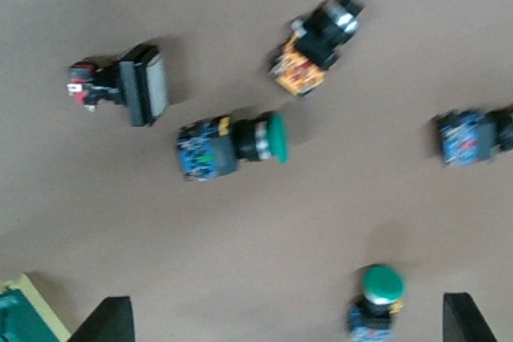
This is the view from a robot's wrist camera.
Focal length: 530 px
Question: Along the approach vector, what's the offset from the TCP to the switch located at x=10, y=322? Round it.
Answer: ~0.25 metres

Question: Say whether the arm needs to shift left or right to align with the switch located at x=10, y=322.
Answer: left

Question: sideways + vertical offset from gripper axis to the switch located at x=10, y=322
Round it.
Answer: left 0.24 metres, down 0.14 metres

